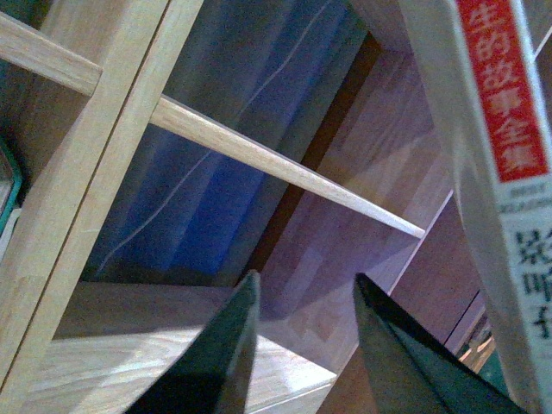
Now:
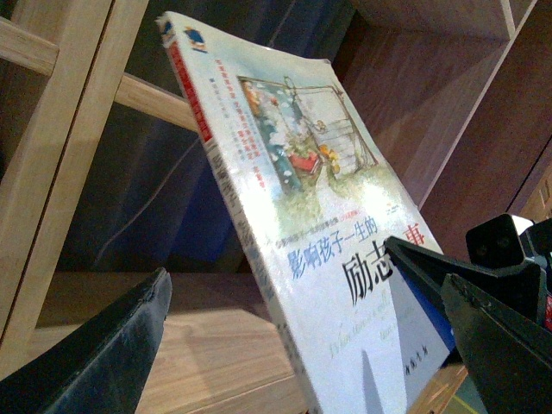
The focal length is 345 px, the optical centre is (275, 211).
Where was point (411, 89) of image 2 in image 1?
[422, 114]
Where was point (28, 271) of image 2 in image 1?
[48, 290]
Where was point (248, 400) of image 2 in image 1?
out of view
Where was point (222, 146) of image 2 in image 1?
moved
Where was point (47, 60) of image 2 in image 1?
[89, 81]
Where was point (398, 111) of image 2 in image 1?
[407, 135]
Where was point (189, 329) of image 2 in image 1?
hidden
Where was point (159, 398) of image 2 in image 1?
out of view
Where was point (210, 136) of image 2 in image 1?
moved
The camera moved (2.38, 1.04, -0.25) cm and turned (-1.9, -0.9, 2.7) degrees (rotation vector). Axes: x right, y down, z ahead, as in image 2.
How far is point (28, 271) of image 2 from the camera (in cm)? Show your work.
Match in image 1: (48, 290)
Lens distortion: small
With the camera's turn undone = (48, 290) rotated by (1.9, 0.9, -2.7) degrees = (61, 288)
Disparity in x = 61 - 28 = 33 px
Pixels from centre = 61 - 275 = -214 px
Depth = (focal length * move right - pixels from centre * move ahead) / disparity = (345 * 2.38 - (-214) * (-0.25)) / 33 = (821.1 - 53.5) / 33 = 767.6 / 33 = 23.3 cm
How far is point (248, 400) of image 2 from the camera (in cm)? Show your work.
Match in image 1: out of view, so can't triangulate
Depth ≈ 51.9 cm
